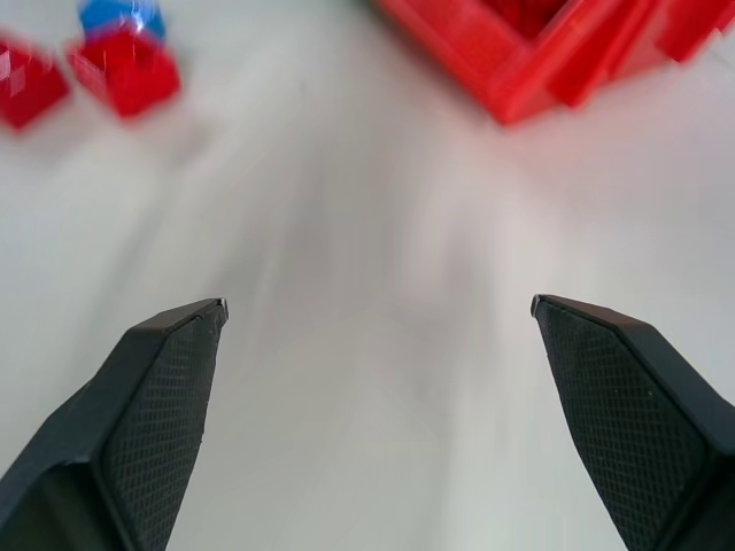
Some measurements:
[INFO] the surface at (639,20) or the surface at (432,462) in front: the surface at (432,462)
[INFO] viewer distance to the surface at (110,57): 190 millimetres
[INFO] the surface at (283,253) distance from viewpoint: 173 millimetres
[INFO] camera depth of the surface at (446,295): 169 millimetres
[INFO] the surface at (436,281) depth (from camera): 172 millimetres
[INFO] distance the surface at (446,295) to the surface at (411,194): 49 millimetres
